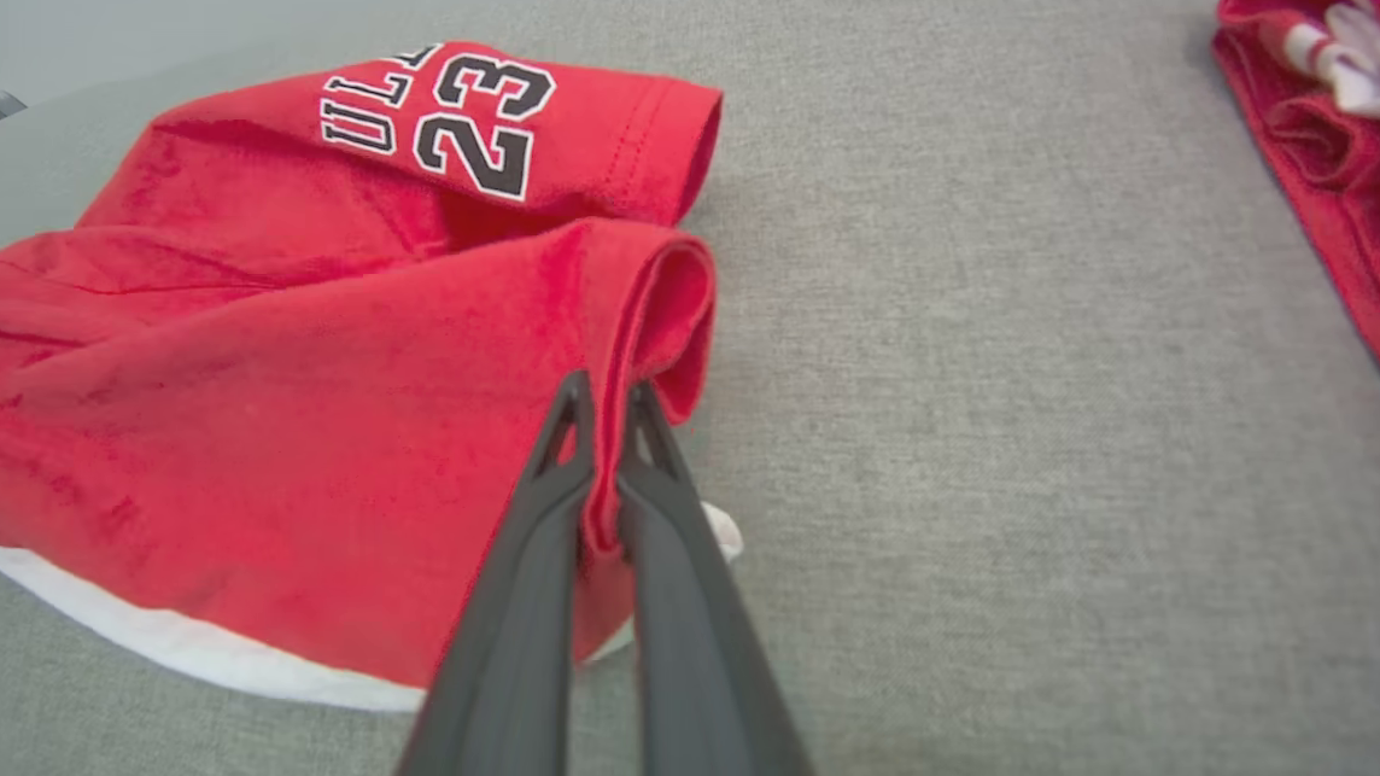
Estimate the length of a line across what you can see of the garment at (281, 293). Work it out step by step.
Physical size ≈ 15.6 cm
Endpoints: (223, 628), (320, 74)
Size in the image = sqrt((320 - 223)^2 + (628 - 74)^2) = 562 px
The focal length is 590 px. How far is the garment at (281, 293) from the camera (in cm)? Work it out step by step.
Distance = focal length * physical size / size in the image = 590 * 15.6 / 562 = 16.4 cm
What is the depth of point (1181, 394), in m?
0.13
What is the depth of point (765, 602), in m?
0.13
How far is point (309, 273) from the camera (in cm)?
16.7
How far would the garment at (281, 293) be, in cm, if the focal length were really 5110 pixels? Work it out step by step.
Distance = focal length * physical size / size in the image = 5110 * 15.6 / 562 = 141.8 cm
